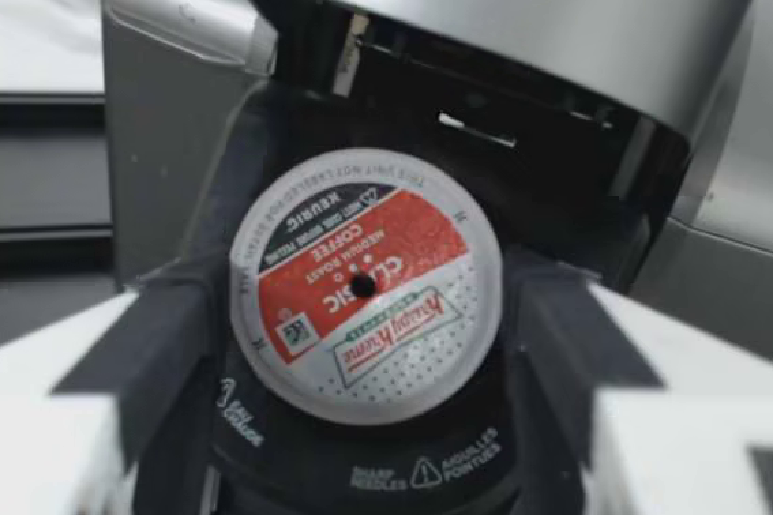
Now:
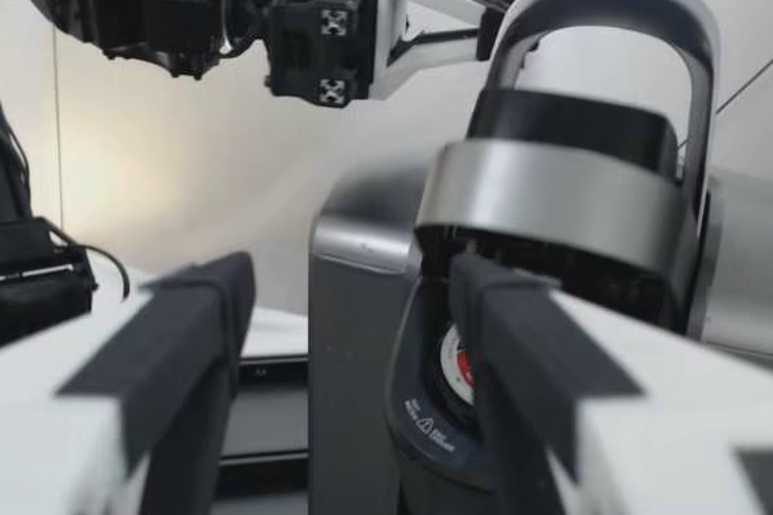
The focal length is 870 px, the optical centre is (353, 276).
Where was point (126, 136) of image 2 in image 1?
out of view
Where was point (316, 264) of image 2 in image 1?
[113, 34]
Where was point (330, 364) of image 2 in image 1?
[136, 178]
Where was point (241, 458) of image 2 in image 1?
[77, 231]
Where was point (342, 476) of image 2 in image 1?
hidden
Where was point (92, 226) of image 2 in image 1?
out of view
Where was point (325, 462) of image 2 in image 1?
hidden
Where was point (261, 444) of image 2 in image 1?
[105, 211]
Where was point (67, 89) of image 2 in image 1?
out of view
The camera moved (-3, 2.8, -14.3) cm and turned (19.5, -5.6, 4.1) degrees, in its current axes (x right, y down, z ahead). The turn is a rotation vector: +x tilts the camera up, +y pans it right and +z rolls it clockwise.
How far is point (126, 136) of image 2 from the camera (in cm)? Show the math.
In image 1: out of view, so can't triangulate
Estimated depth ≈ 97.8 cm
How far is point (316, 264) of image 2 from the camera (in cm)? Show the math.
In image 1: (113, 34)
Lens distortion: small
With the camera's turn undone = (113, 34) rotated by (-19.5, 5.6, -4.1) degrees = (204, 352)
Shift in x = 204 - 316 = -112 px
Pixels from centre = 204 - 353 = -149 px
Depth = (focal length × move right - pixels from centre × move ahead) / shift = (870 × (-3) - (-149) × (-14.3)) / (-112) = (-2610 - 2130.7) / (-112) = -4740.7 / (-112) = 42.3 cm
